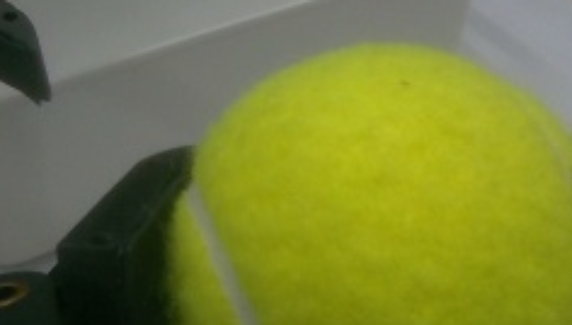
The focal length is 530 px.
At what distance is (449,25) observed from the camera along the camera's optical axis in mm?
266

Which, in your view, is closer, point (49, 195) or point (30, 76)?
point (30, 76)

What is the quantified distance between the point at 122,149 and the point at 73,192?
0.028 m

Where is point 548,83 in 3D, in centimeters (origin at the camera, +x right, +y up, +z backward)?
(16.4, 4.9, -31.5)

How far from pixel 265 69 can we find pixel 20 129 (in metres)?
0.098

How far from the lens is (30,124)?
7.83 inches

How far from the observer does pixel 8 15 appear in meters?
0.133

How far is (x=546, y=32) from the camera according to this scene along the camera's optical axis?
0.352 metres

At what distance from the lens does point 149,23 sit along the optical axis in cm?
28.8

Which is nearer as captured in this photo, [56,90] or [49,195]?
[56,90]

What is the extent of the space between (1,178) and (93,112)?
0.043 meters

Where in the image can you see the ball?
[396,241]

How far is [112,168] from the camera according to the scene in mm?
231

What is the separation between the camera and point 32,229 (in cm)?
23.5

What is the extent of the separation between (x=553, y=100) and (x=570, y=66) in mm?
40

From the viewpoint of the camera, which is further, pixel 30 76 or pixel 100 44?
pixel 100 44

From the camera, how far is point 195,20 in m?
0.298

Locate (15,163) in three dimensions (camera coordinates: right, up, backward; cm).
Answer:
(-10.2, 0.0, -20.7)
